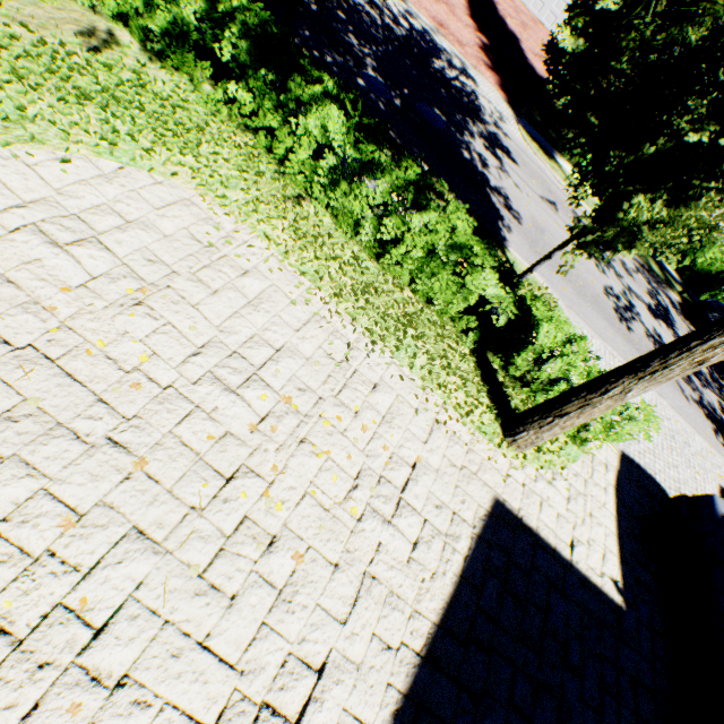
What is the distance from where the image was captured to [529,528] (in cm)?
571

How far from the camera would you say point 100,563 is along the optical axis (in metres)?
3.08

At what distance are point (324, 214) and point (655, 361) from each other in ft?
18.4

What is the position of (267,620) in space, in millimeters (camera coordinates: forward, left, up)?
(3480, 908, -2485)

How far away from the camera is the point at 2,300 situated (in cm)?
360

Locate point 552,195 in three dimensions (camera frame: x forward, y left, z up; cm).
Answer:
(1459, -768, 672)

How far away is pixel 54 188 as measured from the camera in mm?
4395

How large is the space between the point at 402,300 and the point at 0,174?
5.55 m

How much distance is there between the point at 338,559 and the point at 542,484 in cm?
409

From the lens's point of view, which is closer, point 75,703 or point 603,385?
point 75,703

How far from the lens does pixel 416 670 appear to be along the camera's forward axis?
394 cm

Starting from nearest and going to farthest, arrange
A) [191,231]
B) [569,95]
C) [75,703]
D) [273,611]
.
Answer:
[75,703] < [273,611] < [191,231] < [569,95]

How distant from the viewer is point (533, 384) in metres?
7.64

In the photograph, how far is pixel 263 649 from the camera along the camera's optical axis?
3361 mm

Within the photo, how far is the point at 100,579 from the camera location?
3.04 metres

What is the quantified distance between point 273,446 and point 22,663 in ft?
8.15

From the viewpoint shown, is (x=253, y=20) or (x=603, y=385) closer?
(x=603, y=385)

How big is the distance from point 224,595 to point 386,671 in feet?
6.24

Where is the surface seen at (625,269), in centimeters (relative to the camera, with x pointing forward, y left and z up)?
(1483, -1077, 378)

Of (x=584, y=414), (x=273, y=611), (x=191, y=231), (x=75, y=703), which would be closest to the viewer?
(x=75, y=703)

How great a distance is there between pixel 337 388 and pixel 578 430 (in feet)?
17.8

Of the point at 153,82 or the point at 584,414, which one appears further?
the point at 153,82

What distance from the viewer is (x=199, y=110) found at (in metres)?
6.36
